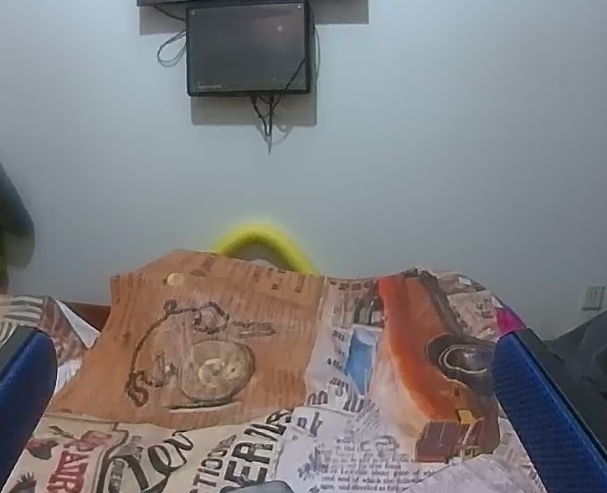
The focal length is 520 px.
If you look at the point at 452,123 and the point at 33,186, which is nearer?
the point at 452,123

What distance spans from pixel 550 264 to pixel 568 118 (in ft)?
1.63

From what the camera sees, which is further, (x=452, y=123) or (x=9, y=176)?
(x=9, y=176)

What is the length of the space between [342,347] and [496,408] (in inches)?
10.87

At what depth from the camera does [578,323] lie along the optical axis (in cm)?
171.0

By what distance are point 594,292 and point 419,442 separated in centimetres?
144.1

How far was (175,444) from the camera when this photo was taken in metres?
0.58

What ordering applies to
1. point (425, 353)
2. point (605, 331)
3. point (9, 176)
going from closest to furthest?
point (425, 353), point (605, 331), point (9, 176)

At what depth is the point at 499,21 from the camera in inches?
56.62

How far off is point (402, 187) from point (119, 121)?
3.198 feet

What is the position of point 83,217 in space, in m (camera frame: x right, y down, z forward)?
(-0.799, -0.095, 1.765)

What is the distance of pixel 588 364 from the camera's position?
4.591 feet

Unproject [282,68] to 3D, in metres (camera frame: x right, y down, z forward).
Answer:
(-0.060, -0.533, 1.489)

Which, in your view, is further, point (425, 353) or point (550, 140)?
point (550, 140)

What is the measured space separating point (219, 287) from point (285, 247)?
78.3 cm

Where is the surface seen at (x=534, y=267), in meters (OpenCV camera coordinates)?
(0.795, 0.087, 1.661)

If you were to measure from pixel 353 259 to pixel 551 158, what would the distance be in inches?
29.25

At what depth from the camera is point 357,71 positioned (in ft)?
5.04

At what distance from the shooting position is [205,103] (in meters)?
1.61

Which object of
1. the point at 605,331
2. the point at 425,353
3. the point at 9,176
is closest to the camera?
the point at 425,353

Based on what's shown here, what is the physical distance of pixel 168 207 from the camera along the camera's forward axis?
1724 millimetres

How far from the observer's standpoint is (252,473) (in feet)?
1.66

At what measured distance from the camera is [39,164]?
5.658 feet
